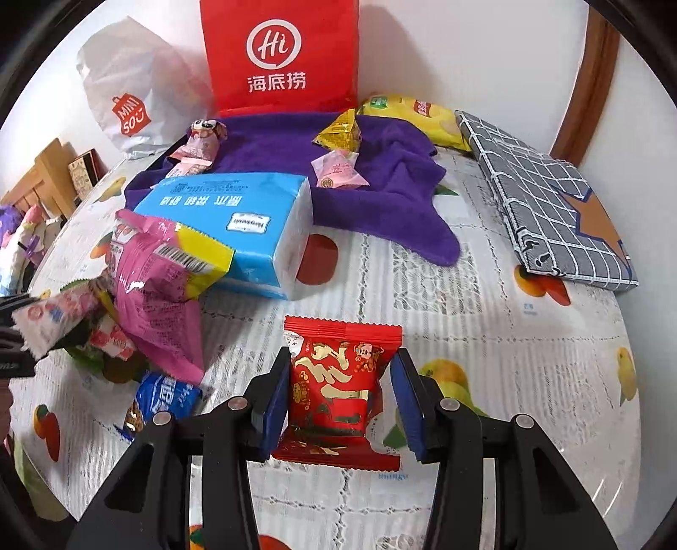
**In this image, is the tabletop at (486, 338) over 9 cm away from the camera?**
Yep.

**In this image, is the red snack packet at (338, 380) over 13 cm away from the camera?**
Nope.

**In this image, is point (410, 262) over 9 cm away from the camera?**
Yep.

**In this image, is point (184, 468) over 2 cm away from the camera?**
Yep.

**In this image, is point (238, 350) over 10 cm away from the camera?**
Yep.

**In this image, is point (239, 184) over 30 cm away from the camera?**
Nope.

